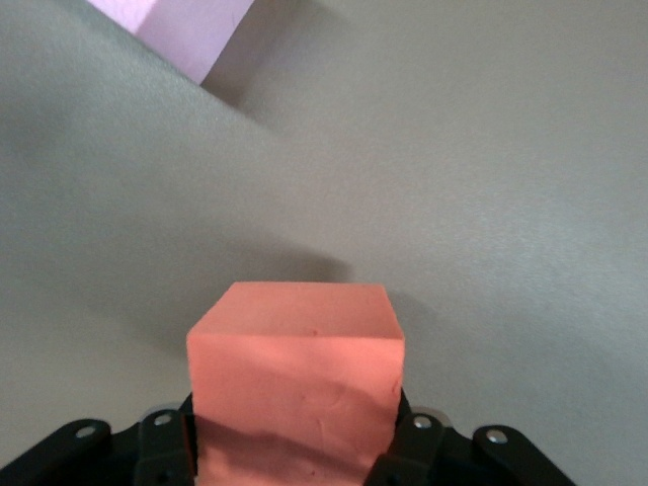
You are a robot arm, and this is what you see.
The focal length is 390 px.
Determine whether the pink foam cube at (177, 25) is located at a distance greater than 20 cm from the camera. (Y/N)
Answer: N.
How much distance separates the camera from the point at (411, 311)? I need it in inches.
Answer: About 7.7 in.
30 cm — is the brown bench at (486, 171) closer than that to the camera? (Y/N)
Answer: Y.
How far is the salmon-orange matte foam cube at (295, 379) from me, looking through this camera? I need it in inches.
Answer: About 4.4 in.
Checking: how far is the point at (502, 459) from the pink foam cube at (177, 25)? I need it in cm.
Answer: About 16.4 cm.
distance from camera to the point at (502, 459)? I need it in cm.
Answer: About 9.2 cm.
